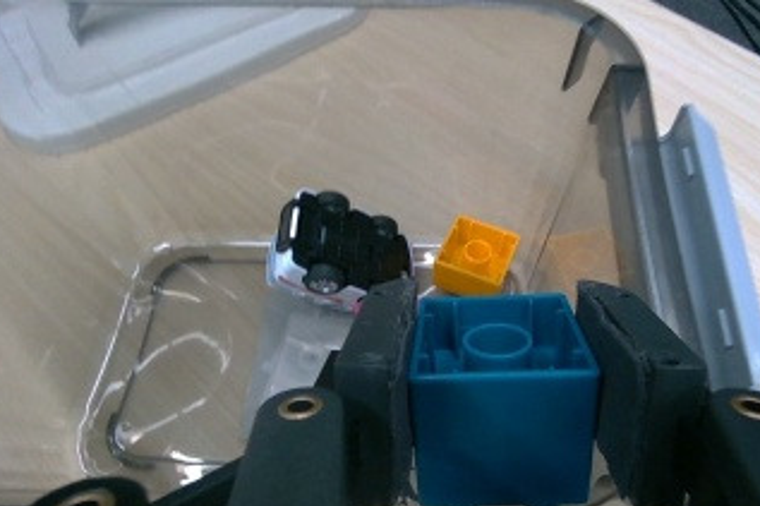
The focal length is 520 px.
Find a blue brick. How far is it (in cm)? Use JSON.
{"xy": [504, 401], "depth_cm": 8.4}
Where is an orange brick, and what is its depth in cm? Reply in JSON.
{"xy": [478, 255], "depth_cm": 24.2}
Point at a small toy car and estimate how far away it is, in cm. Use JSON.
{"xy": [339, 245], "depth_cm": 22.0}
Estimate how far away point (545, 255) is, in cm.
23.1
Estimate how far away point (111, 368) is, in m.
0.243
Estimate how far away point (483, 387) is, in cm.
8.3
